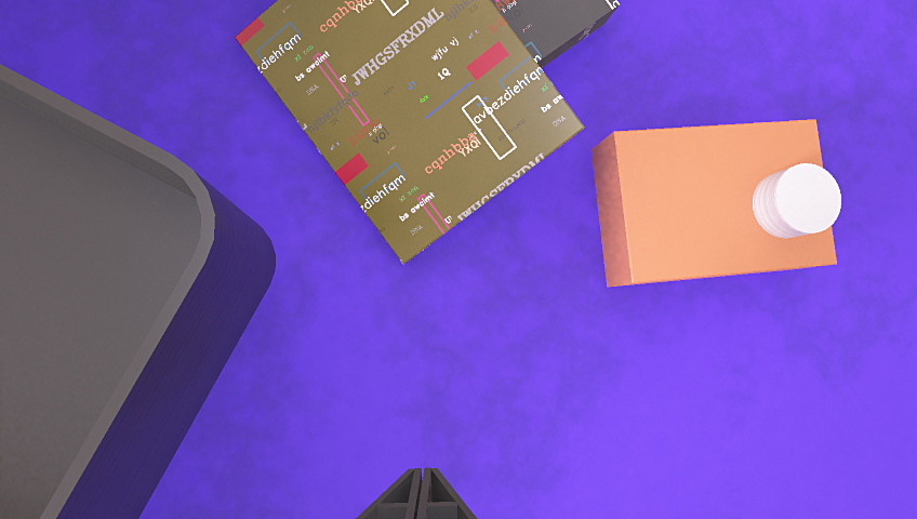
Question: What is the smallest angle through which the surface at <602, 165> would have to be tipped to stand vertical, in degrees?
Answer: 0°

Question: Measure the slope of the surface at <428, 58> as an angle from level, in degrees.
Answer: 18°

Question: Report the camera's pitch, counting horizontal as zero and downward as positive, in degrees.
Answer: 81°

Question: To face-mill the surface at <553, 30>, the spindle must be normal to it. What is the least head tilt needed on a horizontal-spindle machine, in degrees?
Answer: 90°

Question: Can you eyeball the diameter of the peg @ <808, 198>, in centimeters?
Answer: 2 cm

